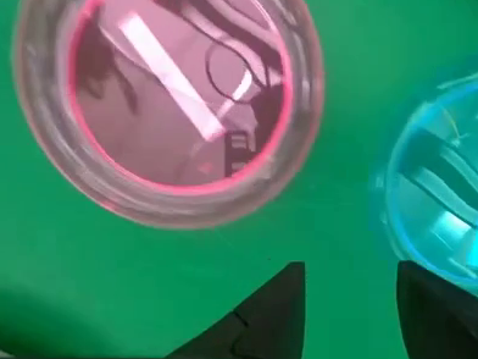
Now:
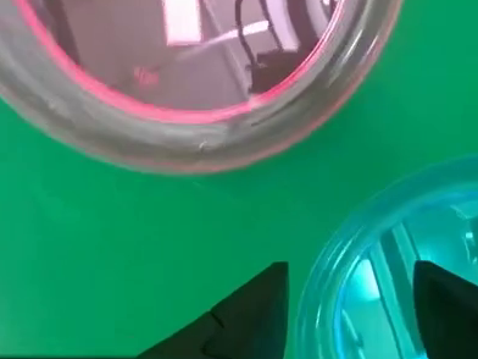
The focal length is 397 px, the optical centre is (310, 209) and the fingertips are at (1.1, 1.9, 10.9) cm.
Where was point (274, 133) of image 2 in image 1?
[291, 157]
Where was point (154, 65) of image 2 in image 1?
[195, 155]
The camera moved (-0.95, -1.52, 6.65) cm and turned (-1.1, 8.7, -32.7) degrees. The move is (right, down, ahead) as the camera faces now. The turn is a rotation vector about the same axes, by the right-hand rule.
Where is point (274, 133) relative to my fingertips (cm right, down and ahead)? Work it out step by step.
Same point in image 1: (291, 157)
Lens distortion: small
Corrected for the turn = (291, 157) rotated by (1.1, -8.7, 32.7) degrees = (267, 130)
Parallax in x = 267 - 274 = -7 px, too small to triangulate
Estimated depth ≈ 14.9 cm
Right of the camera = (x - centre x) · depth / focal length = (274 - 310) · 14.9 / 397 = -1.4 cm
Down from the camera = (y - centre y) · depth / focal length = (133 - 209) · 14.9 / 397 = -2.9 cm
From the fingertips = (right, down, depth) - fingertips = (-1.4, -2.9, 14.9) - (1.1, 1.9, 10.9) = (-2.5, -4.8, 4.0) cm
Between the fingers? no
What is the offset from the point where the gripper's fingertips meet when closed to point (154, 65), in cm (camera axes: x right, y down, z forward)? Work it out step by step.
Same point in image 1: (195, 155)
Lens distortion: too large to triangulate
Estimated depth ≈ 14.6 cm
Right of the camera = (x - centre x) · depth / focal length = (154 - 310) · 14.6 / 397 = -5.7 cm
Down from the camera = (y - centre y) · depth / focal length = (65 - 209) · 14.6 / 397 = -5.3 cm
From the fingertips = (right, down, depth) - fingertips = (-5.7, -5.3, 14.6) - (1.1, 1.9, 10.9) = (-6.8, -7.2, 3.7) cm
Between the fingers? no
